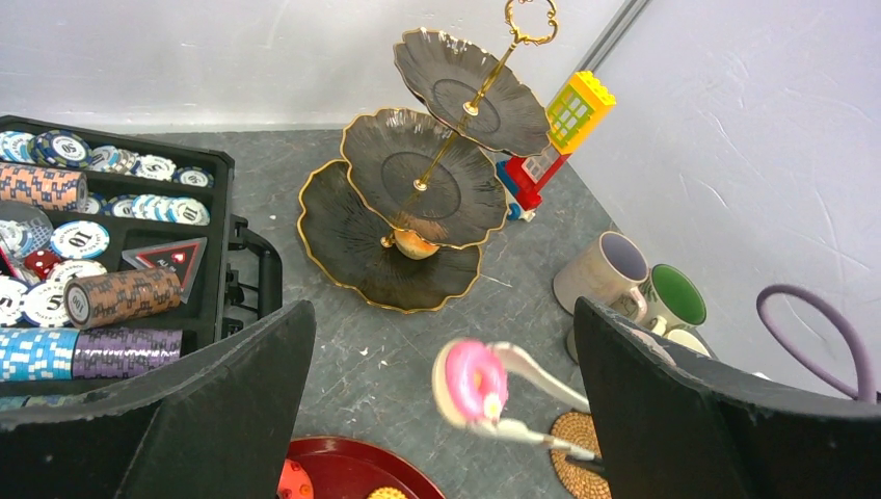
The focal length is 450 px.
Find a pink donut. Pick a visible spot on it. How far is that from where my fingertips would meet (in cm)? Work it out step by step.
Where the fingertips would meet: pixel (441, 306), depth ~ 14.9 cm
Pink donut: pixel (475, 371), depth ~ 34.5 cm
Forward = object depth - fingertip depth = 34.5 - 14.9 = 19.6 cm
Right of the fingertips ~ 2.3 cm
Down from the fingertips ~ 7.4 cm
Straight-line distance = sqrt(forward**2 + right**2 + down**2) = sqrt(19.6**2 + 2.3**2 + 7.4**2) = 21.1 cm
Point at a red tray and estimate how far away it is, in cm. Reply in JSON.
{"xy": [350, 467], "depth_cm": 42.3}
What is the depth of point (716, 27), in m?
0.74
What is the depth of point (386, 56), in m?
0.67
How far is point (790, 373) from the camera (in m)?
0.74
